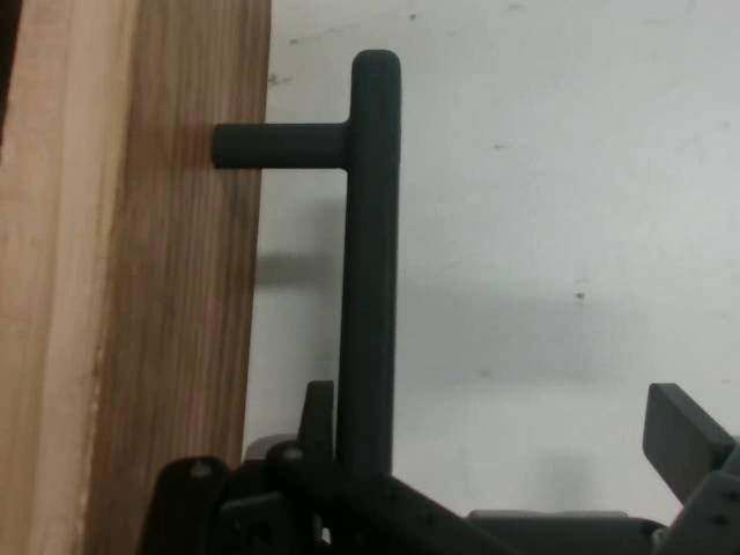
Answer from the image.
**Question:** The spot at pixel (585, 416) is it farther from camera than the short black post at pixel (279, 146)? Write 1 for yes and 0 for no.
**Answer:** 1

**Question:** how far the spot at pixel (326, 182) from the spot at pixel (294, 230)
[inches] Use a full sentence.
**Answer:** The distance from the spot at pixel (326, 182) to the spot at pixel (294, 230) is 0.9 inches.

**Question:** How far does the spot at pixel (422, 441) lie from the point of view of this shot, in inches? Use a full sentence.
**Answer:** From where the picture was taken, the spot at pixel (422, 441) is about 9.7 inches away.

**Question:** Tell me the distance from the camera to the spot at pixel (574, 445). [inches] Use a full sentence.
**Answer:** The spot at pixel (574, 445) lies at roughly 9.4 inches from the camera.

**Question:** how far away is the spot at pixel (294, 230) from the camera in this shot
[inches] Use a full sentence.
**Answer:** In camera coordinates, the spot at pixel (294, 230) has a depth of 10.6 inches.

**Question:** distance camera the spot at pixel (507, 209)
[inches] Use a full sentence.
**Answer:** The camera sees the spot at pixel (507, 209) at a depth of 10.2 inches.

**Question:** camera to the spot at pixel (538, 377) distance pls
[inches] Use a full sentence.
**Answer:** From where the picture was taken, the spot at pixel (538, 377) is about 9.6 inches away.

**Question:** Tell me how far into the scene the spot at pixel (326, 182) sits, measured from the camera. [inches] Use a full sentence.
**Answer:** The image puts the spot at pixel (326, 182) at a depth of 10.7 inches.

